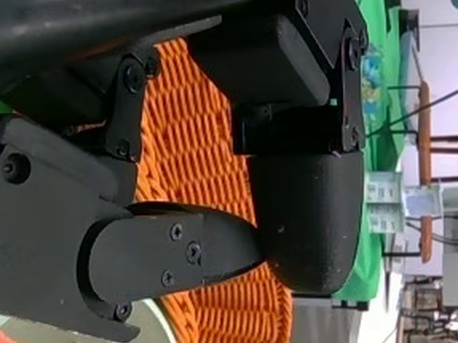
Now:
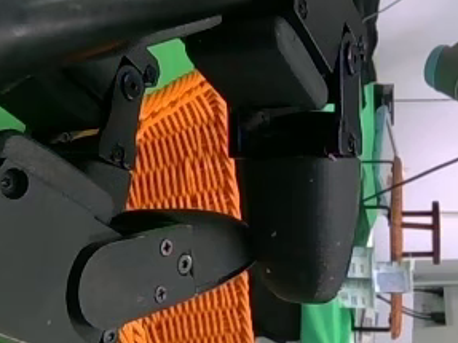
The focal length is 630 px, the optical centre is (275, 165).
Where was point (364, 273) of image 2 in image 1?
[393, 198]
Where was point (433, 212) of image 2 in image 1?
out of view
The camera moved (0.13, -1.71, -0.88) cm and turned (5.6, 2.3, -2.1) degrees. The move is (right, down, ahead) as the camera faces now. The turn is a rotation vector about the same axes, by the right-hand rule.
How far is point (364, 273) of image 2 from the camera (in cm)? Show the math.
In image 1: (393, 198)
Lens distortion: small
With the camera's turn undone = (393, 198) rotated by (-5.6, -2.3, 2.1) degrees = (366, 264)
Parallax in y = 264 - 273 = -9 px, too small to triangulate
Estimated depth ≈ 100.2 cm
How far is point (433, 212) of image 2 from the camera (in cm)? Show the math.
In image 1: out of view, so can't triangulate
Estimated depth ≈ 119.7 cm
